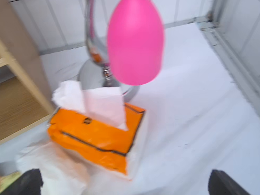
Input: Quick one: lateral offset from the jaws to the glossy pink goblet at (135, 38) (millimetres)?
Output: Roughly 8 millimeters right.
Input: What distance along the pointing axis separates the jaws from the glossy pink goblet at (135, 38) (millimetres)?
Output: 138 millimeters more.
